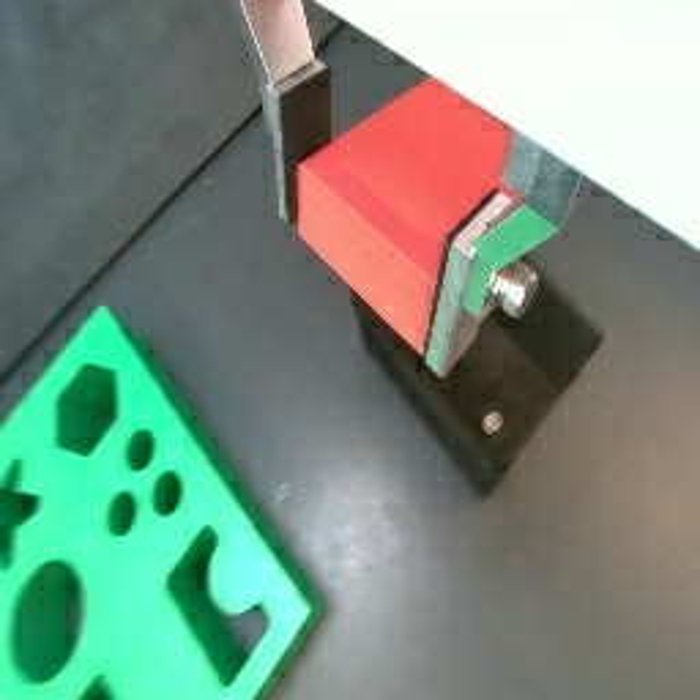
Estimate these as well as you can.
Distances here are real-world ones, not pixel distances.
### How far would I have to move to get from point column 488, row 676 to point column 419, row 624 in a straight line?
45 mm

### Ranking point column 447, row 613 and the red block seen at column 403, row 198 by distance from the camera, which comes out farther?
Point column 447, row 613

### distance camera point column 157, row 31
362 mm

### Between point column 419, row 624 and point column 187, row 181, which is nearer the lens?
Point column 419, row 624

### Which is farther from the spot the photo was taken from, point column 488, row 676 or point column 321, row 395?
Point column 321, row 395

### Find the distance between point column 252, row 564 and the camera.
252 mm

### Say how far the red block seen at column 403, row 198 is from point column 252, row 564.
186 mm

